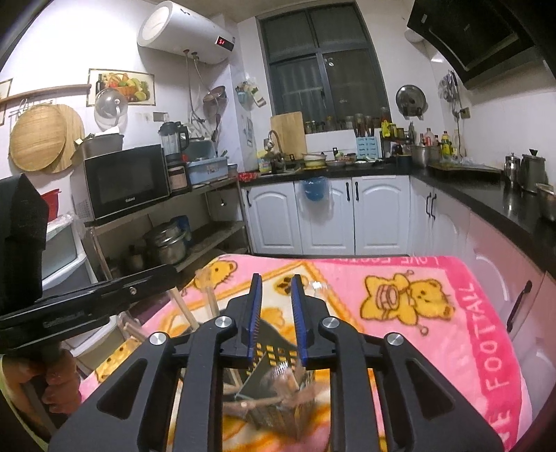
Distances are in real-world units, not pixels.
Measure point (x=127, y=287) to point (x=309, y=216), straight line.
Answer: The distance is about 1474 mm.
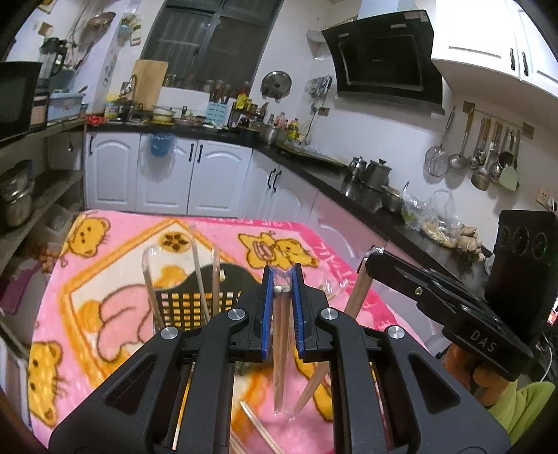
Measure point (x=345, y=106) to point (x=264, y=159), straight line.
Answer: The distance is about 805 mm.
